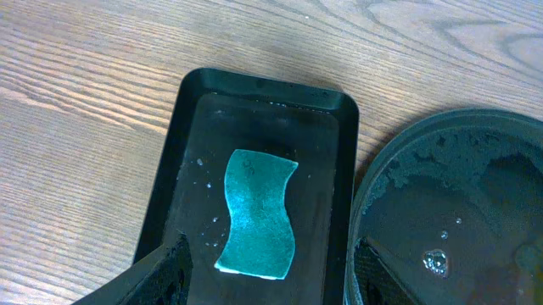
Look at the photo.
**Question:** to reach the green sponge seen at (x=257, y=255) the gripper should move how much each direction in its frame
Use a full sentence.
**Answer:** The hand-frame displacement from the fingertips to the green sponge seen at (x=257, y=255) is 14 mm left, 120 mm down and 111 mm forward.

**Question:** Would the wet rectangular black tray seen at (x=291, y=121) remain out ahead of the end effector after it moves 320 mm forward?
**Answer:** nope

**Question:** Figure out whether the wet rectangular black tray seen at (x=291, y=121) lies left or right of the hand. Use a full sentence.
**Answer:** Relative to the end effector, the wet rectangular black tray seen at (x=291, y=121) falls on the right.

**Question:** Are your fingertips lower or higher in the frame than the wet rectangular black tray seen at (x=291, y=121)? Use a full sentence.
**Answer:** The fingertips are lower in the frame.

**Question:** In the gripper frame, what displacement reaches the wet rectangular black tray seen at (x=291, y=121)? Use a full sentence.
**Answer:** Measured from the fingertips in the end effector's frame, the wet rectangular black tray seen at (x=291, y=121) lies 21 mm right, 36 mm down and 232 mm forward.

